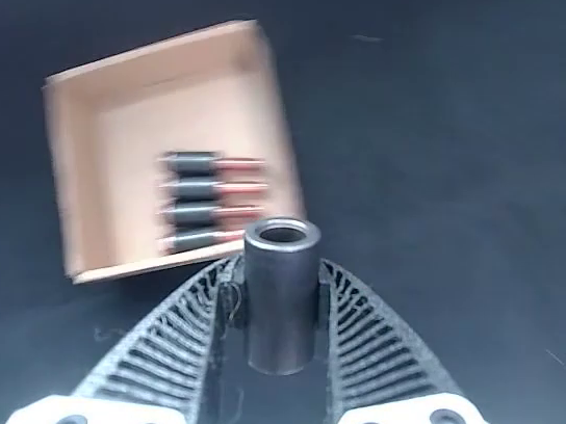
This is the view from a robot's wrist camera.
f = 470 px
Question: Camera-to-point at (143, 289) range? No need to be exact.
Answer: 371 millimeters

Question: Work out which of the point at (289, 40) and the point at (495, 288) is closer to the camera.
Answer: the point at (495, 288)

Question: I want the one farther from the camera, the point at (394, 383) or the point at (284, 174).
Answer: the point at (284, 174)

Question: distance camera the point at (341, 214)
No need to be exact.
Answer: 339 millimeters

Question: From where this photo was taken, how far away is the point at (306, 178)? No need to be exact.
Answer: 349 millimeters

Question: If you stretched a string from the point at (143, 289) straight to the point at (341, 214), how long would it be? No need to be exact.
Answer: 165 millimeters

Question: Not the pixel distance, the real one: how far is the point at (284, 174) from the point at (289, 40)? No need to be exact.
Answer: 108 millimeters

